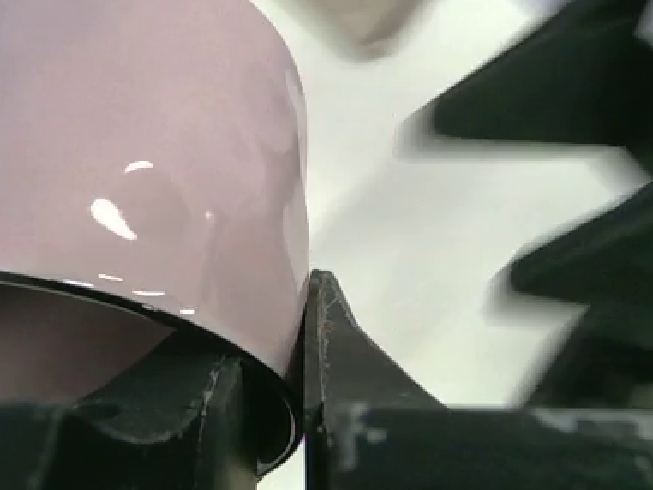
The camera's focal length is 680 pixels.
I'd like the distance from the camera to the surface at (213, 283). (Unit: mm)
95 mm
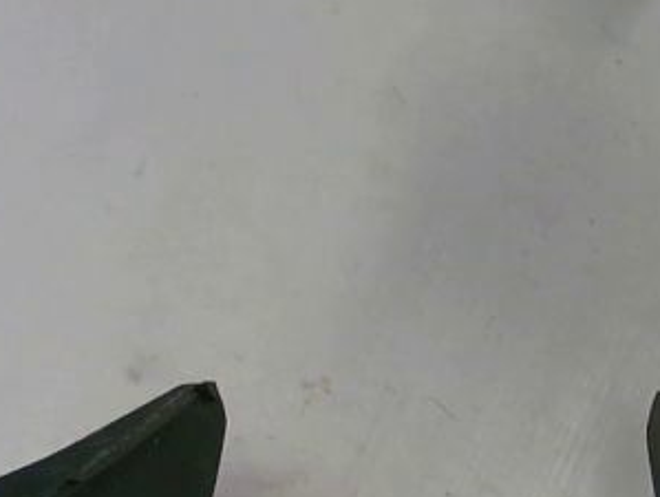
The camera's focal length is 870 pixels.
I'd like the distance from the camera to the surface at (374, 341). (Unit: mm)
395 mm
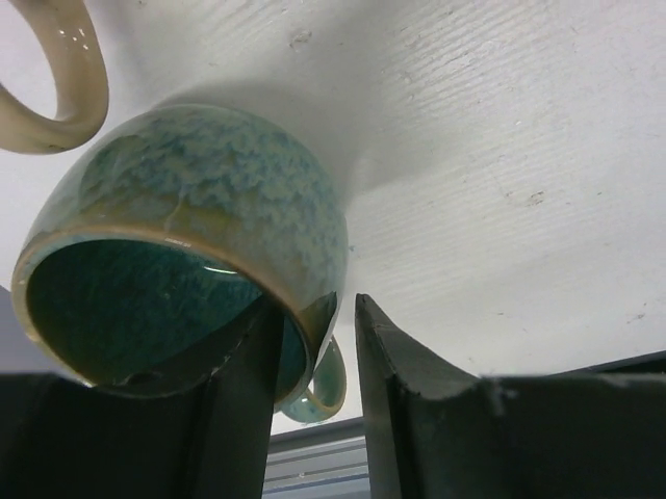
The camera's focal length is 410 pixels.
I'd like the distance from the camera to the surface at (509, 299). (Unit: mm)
218 mm
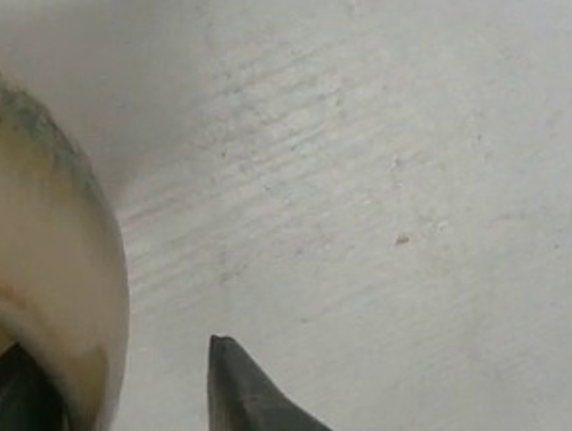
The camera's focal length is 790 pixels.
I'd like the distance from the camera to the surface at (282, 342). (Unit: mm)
219 mm
